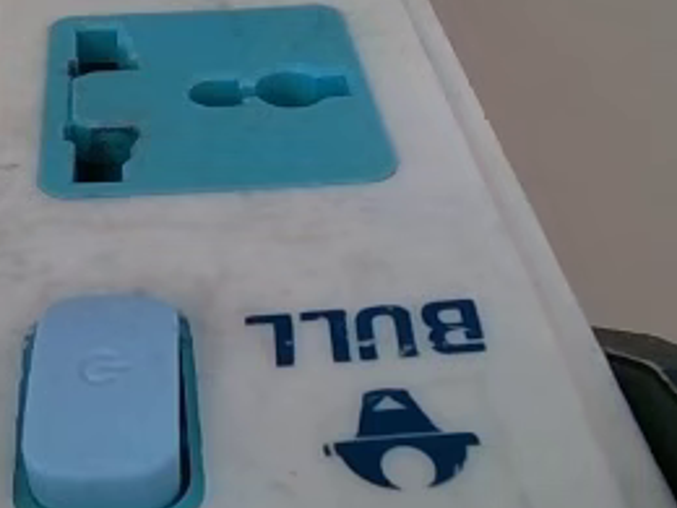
Tell me the distance from the viewpoint to the pale blue switch at (100, 407).
=> 6.8 cm.
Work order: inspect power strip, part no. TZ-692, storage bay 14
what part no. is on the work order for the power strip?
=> TZ-692
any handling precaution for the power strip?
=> keep liquids out of the socket
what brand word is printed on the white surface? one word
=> BULL
how far is it the spot at pixel (173, 233) to the pale blue switch at (100, 407)
=> 2.1 cm.
From the strip at (217, 272), how far is the spot at pixel (240, 405)?
=> 1.3 cm.
Work out how far the spot at pixel (240, 405) is from the camera's viewpoint.
=> 7.5 cm.
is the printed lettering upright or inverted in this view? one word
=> inverted
